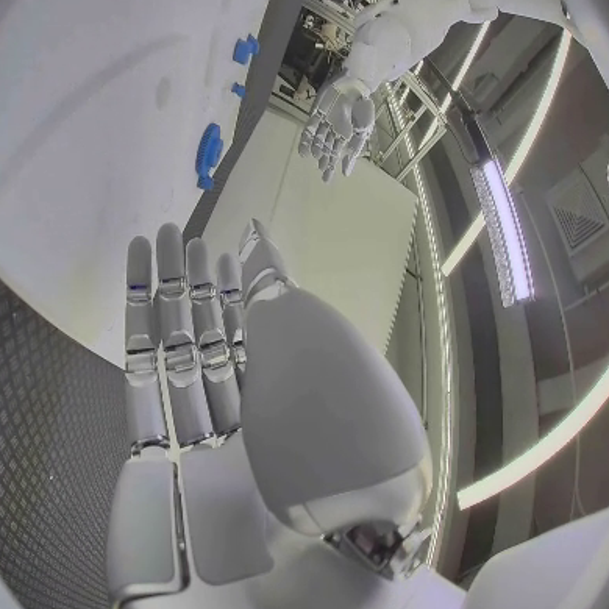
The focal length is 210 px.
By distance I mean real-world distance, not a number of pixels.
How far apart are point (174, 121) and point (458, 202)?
2422 mm

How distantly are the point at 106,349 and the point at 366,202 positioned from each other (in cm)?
117.2

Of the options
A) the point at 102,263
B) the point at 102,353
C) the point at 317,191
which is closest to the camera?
the point at 102,263

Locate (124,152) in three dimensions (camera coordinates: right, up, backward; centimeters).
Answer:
(-12.3, 8.5, -9.7)

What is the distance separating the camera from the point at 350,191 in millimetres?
1035

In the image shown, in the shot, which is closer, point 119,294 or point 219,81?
point 119,294

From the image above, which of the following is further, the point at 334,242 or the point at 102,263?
the point at 334,242

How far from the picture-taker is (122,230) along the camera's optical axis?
131 millimetres

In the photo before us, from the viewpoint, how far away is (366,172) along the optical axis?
3.405ft

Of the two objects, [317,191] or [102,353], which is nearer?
[102,353]

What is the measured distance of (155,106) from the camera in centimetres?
10.7

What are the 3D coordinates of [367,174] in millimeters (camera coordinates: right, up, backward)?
(353, 566, -1042)

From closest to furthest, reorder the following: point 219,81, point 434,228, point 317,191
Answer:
point 219,81 < point 317,191 < point 434,228

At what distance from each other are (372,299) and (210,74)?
3.877ft

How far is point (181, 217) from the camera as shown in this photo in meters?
0.269

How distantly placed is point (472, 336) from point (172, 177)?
2.404 meters

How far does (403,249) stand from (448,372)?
0.987 meters

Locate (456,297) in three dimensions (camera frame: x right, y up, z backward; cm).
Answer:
(154.5, 5.1, -183.1)

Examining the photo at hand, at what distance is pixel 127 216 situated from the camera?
0.131 metres

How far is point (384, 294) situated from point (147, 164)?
4.187ft

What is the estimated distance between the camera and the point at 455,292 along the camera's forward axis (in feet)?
6.038

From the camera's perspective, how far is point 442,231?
187.9cm

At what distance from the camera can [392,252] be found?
1.202 m
